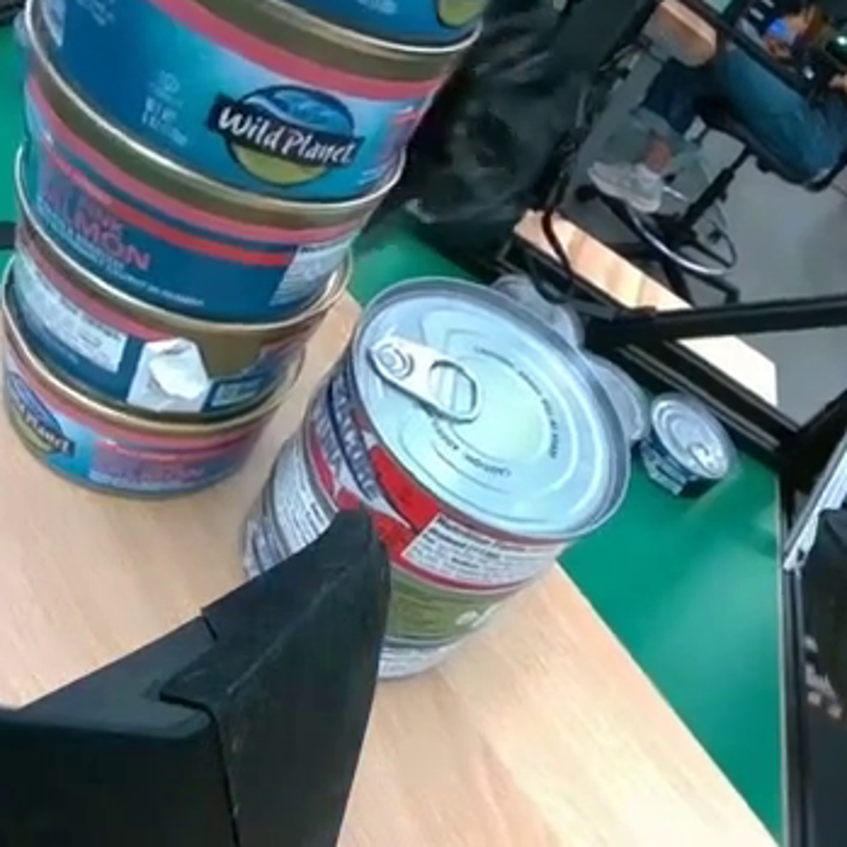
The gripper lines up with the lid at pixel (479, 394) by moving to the left.
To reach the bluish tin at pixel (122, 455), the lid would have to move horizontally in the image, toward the left.
